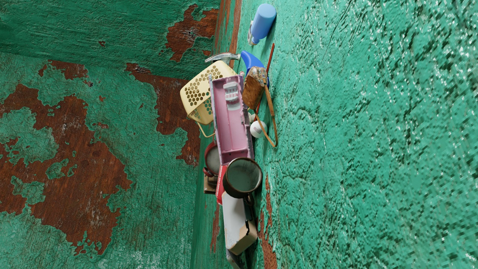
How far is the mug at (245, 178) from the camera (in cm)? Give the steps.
Endpoints: (242, 157), (242, 198)
Actual size ≈ 9.7 cm
Size in pixels = 198 − 157 = 41 px
Focal length ≈ 340 px
Depth = focal length × actual size / size in pixels = 340 × 9.7 / 41 = 80.4 cm
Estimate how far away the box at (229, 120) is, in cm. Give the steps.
Endpoints: (211, 76), (224, 165)
Actual size ≈ 22.8 cm
Size in pixels = √((224 − 211)² + (165 − 76)²) = 90 px
Depth = focal length × actual size / size in pixels = 340 × 22.8 / 90 = 86.1 cm
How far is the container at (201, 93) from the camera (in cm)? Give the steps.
Endpoints: (187, 116), (233, 70)
Actual size ≈ 19.3 cm
Size in pixels = √((233 − 187)² + (116 − 70)²) = 65 px
Depth = focal length × actual size / size in pixels = 340 × 19.3 / 65 = 101.0 cm
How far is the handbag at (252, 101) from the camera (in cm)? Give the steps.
Endpoints: (258, 66), (273, 147)
Actual size ≈ 17.8 cm
Size in pixels = √((273 − 258)² + (147 − 66)²) = 82 px
Depth = focal length × actual size / size in pixels = 340 × 17.8 / 82 = 73.8 cm
